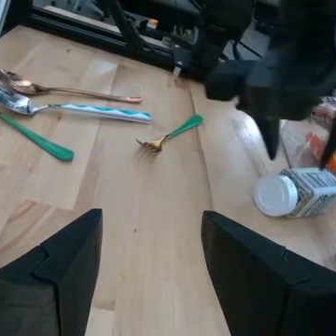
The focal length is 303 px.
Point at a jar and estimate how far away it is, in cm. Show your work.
Pixel: (298, 193)
Opposite edges: (300, 168), (303, 217)
Span in pixels = √((303 - 300)² + (217 - 168)²) = 49 px
Physical span ≈ 5.1 cm
Depth = focal length · physical span / span in pixels = 303 · 5.1 / 49 = 31.5 cm
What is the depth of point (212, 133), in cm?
40.7
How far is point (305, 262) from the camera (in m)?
0.066
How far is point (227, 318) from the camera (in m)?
0.085
